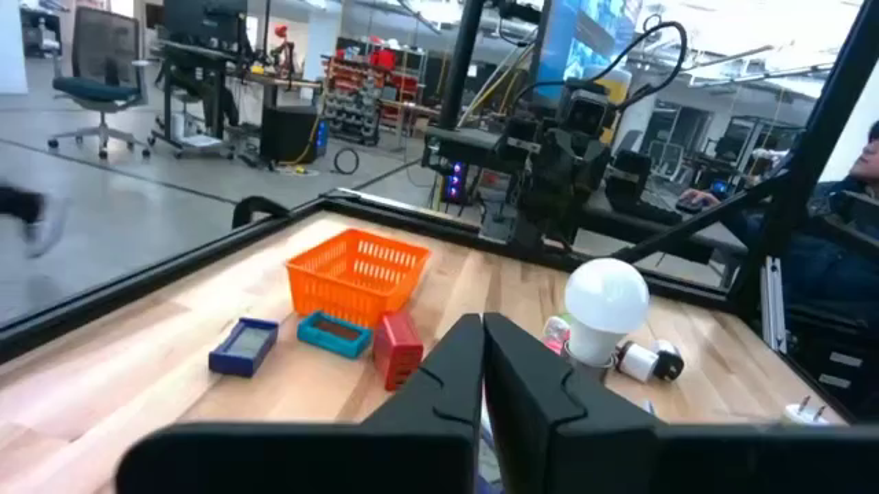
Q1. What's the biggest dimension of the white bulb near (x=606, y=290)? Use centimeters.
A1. about 7.6 cm

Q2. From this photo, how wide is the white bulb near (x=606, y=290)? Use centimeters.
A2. about 5.3 cm

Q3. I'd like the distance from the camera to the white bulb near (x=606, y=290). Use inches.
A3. about 12.1 in

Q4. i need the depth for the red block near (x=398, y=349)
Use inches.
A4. about 14.2 in

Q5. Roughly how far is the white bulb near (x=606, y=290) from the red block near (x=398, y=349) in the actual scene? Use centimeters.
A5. about 16.6 cm

